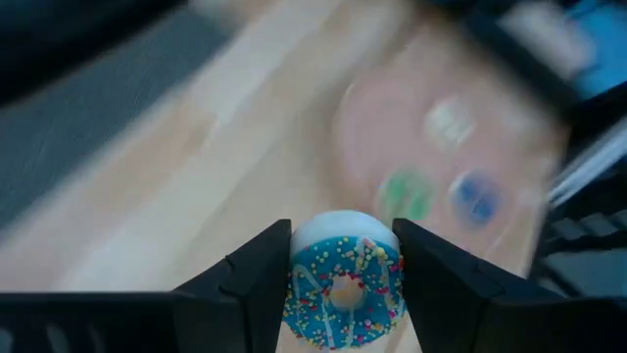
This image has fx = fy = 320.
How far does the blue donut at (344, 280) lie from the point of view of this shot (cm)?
About 8.6 cm.
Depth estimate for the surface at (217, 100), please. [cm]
About 24.1 cm.
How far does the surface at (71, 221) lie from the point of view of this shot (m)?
About 0.191 m.
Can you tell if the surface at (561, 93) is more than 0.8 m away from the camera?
No.
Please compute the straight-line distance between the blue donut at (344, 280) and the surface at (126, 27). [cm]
About 25.2 cm.
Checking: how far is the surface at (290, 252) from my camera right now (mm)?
About 91 mm.
